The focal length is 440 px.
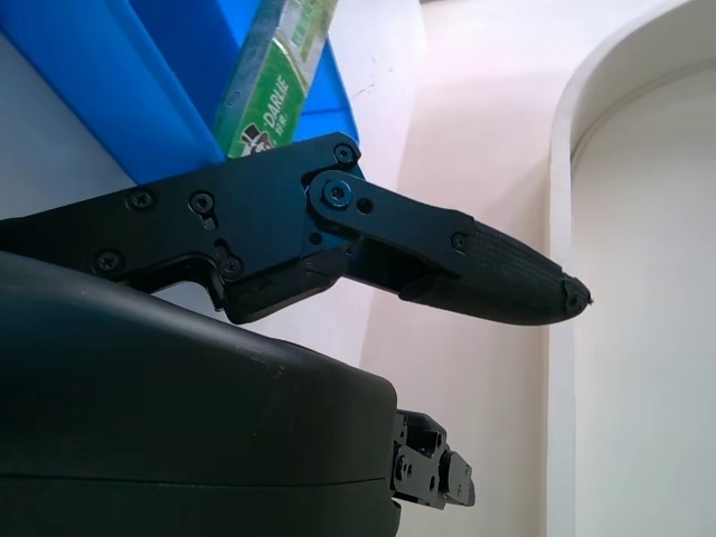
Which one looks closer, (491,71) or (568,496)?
(568,496)

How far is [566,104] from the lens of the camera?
786 mm

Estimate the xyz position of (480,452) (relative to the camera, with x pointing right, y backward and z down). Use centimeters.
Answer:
(18.7, -72.5, 30.3)

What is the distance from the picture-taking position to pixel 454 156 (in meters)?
0.972

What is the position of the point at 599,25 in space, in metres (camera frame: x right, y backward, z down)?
(0.511, -0.960, -0.540)

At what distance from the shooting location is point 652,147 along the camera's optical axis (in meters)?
0.816

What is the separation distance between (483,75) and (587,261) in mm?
509

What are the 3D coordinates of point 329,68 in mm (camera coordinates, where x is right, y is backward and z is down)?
(-28, -328, -150)

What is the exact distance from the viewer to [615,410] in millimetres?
680

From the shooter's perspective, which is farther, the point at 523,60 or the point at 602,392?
the point at 523,60

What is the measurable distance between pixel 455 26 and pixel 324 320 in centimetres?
93.9

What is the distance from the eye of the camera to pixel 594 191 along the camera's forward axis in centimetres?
82.6

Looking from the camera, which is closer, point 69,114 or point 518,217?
point 69,114

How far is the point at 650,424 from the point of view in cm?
65.5

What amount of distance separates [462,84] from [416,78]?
0.291m

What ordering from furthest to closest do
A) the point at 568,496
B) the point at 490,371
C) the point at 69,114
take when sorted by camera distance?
the point at 490,371, the point at 568,496, the point at 69,114

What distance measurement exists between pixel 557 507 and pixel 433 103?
0.851 m

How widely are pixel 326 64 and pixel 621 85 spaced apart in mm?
785

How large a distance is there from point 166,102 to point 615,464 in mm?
750

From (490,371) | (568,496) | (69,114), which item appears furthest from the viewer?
(490,371)

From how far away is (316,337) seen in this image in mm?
469

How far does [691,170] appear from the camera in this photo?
772 millimetres

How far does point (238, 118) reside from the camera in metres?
0.216
